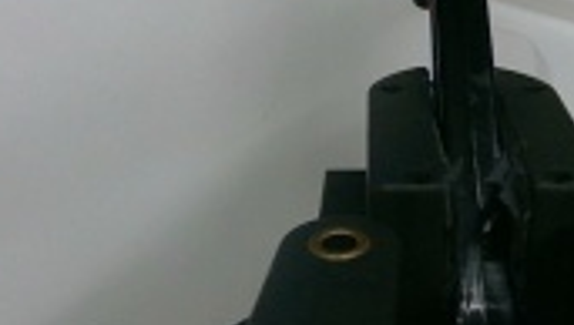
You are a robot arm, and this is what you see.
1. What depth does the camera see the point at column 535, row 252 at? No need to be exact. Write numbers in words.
eight centimetres
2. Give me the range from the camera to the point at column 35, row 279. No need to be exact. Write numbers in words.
eighteen centimetres
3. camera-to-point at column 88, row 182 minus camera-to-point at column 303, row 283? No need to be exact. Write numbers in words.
twelve centimetres
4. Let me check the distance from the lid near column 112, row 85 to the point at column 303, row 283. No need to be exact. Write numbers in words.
fourteen centimetres
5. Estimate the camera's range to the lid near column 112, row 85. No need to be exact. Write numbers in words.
twenty centimetres
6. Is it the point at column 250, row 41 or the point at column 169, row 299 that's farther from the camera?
the point at column 250, row 41
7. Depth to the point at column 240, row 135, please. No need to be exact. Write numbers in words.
twenty centimetres
